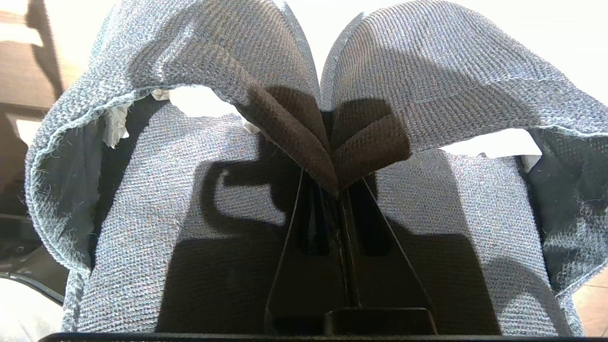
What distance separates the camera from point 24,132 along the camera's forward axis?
433 mm

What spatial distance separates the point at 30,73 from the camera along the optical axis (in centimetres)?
40.4

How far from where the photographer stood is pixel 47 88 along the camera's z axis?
0.41m

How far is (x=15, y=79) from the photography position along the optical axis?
40.7 centimetres

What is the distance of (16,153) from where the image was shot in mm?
445

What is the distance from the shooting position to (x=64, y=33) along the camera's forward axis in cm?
38.5

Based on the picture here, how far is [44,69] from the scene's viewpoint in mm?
401

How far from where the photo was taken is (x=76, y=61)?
1.302ft

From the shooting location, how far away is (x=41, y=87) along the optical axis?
16.16 inches
